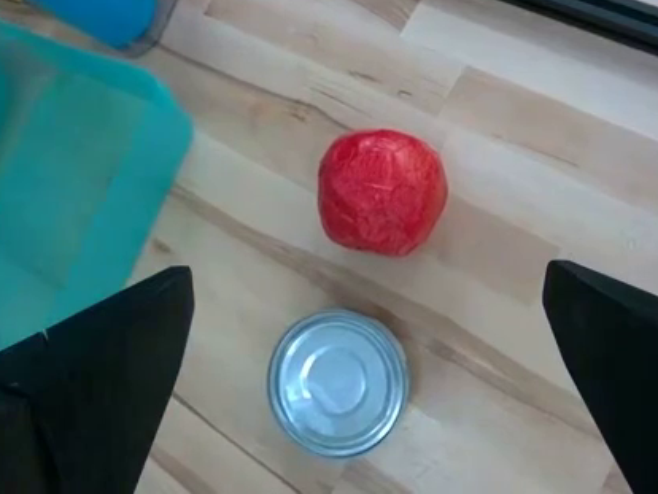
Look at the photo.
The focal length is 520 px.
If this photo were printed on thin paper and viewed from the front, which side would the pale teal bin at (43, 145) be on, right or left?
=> left
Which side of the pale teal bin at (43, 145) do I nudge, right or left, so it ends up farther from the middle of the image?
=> right
